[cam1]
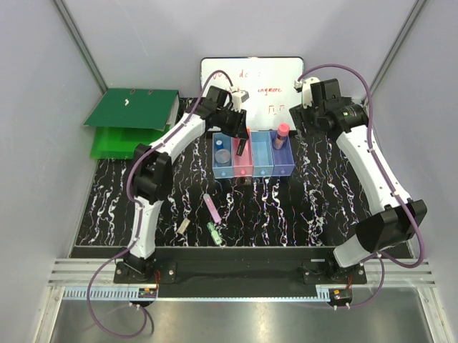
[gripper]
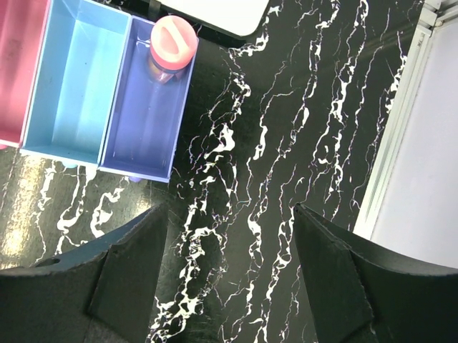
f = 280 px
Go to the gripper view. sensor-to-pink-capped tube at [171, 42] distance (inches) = 9.7
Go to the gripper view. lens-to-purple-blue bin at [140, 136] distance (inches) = 14.7
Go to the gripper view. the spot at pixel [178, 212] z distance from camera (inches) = 15.8
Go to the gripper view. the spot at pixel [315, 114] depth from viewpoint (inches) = 17.2
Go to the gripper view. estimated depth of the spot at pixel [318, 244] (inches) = 4.2
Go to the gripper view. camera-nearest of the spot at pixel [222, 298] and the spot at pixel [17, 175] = spot at pixel [17, 175]
